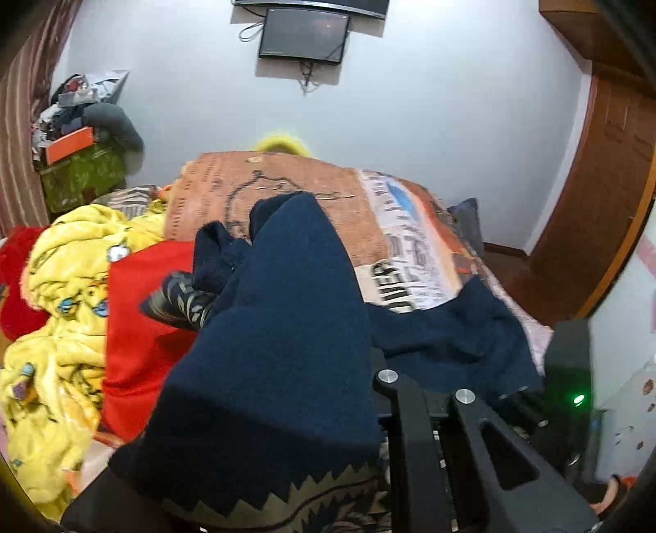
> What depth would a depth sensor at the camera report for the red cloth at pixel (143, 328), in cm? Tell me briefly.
The red cloth at pixel (143, 328) sits 20.3 cm from the camera.
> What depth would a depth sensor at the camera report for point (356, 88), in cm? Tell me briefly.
Point (356, 88) sits 102.9 cm from the camera.
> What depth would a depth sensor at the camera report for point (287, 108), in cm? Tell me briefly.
Point (287, 108) sits 107.2 cm from the camera.
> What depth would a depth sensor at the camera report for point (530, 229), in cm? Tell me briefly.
Point (530, 229) sits 164.6 cm from the camera.
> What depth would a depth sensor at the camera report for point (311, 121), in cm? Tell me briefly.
Point (311, 121) sits 112.8 cm from the camera.
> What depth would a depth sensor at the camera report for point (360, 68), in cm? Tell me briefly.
Point (360, 68) sits 96.0 cm from the camera.
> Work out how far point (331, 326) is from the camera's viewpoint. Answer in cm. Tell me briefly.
Point (331, 326) is at a depth of 8.0 cm.
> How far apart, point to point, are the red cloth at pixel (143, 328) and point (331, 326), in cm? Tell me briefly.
The straight-line distance between the red cloth at pixel (143, 328) and point (331, 326) is 23.3 cm.
